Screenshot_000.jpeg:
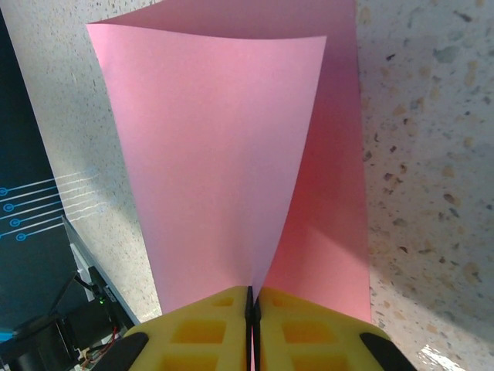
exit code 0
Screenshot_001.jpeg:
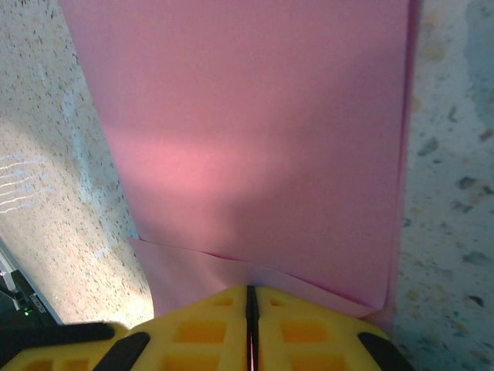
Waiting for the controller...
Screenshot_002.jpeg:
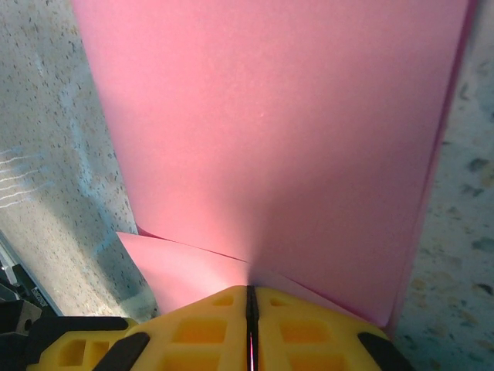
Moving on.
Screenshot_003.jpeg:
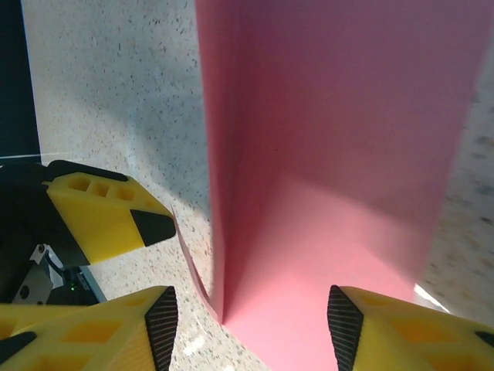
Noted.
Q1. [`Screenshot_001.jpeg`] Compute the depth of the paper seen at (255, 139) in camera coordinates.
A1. It's 2.9 inches away.

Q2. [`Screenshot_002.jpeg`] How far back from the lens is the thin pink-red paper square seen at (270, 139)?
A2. Roughly 2.7 inches from the viewpoint.

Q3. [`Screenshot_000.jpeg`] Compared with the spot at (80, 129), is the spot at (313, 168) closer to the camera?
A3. yes

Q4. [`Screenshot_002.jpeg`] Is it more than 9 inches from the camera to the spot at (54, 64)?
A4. no

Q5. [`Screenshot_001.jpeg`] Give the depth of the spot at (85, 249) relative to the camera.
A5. Close to 7.8 inches.

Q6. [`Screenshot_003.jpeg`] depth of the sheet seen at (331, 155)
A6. That's 4.4 inches.

